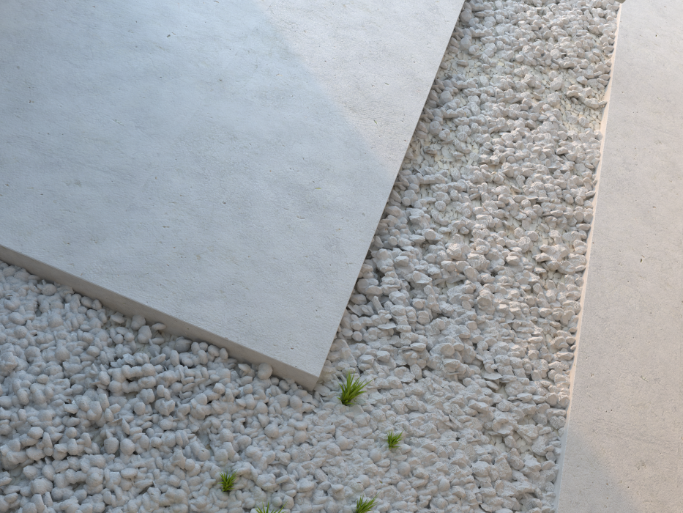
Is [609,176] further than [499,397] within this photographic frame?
Yes

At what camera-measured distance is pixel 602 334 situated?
7.76 feet

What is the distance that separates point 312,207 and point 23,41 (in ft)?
3.98

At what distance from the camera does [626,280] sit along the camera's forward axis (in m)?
2.56

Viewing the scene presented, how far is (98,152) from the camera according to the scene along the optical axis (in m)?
2.20

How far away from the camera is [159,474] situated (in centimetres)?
171

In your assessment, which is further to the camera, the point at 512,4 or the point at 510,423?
the point at 512,4

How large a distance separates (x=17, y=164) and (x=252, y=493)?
4.20ft

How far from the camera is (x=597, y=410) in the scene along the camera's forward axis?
85.4 inches

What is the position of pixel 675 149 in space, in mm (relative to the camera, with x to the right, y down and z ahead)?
(1575, -498, 3132)

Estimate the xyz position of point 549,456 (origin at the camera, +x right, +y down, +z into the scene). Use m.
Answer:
(0.68, 0.65, 2.06)

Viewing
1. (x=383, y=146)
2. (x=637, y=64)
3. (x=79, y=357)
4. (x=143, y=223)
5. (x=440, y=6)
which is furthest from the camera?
(x=637, y=64)

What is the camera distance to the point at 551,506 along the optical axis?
6.39 feet

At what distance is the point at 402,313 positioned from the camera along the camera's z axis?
2170mm

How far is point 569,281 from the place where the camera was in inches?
99.1

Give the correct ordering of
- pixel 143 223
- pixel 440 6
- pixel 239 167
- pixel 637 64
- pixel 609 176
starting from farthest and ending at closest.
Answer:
1. pixel 637 64
2. pixel 440 6
3. pixel 609 176
4. pixel 239 167
5. pixel 143 223

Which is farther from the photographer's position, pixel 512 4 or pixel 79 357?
pixel 512 4

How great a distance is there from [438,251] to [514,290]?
0.32 metres

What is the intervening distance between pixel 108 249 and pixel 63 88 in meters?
0.71

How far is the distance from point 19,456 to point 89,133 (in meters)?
1.11

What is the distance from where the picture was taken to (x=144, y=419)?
70.4 inches

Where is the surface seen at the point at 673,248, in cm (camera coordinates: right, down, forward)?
(139, -3, 273)

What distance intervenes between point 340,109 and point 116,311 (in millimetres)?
1194
